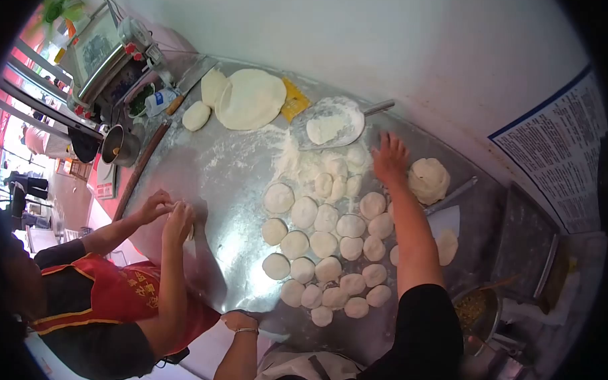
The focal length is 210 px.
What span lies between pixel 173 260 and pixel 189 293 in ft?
0.782

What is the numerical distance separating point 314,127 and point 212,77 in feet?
1.256

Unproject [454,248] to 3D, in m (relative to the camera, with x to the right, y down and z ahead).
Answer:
(0.461, 0.180, 0.492)

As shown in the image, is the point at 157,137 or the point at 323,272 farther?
the point at 157,137

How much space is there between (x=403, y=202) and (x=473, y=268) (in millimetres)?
447

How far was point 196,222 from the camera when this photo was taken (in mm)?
554

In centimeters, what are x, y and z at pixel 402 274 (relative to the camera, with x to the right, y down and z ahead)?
(17.2, 14.8, 30.9)

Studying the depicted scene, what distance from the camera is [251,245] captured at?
541 mm

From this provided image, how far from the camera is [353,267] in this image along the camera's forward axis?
0.527 meters

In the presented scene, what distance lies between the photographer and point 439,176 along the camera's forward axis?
0.493 metres

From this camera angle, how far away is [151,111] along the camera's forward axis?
540 millimetres

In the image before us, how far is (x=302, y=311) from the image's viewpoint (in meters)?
0.512

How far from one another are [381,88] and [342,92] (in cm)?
12.2

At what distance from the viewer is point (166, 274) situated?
1.196 ft

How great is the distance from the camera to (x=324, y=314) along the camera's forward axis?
49.3cm

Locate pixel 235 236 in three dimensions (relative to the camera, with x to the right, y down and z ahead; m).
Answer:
(-0.191, 0.130, 0.546)

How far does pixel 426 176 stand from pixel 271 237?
1.492 feet

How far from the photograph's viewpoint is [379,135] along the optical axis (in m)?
0.558

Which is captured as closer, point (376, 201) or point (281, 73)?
point (376, 201)

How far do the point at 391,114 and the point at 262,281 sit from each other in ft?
2.052

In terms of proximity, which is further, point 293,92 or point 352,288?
point 293,92
